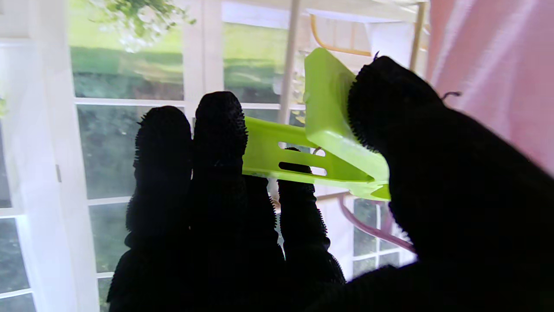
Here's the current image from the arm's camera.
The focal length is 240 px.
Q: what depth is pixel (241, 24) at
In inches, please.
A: 21.0
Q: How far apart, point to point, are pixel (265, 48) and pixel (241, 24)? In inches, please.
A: 2.9
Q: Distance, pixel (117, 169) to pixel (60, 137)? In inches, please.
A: 4.7
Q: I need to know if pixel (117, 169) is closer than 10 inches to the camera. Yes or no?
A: No
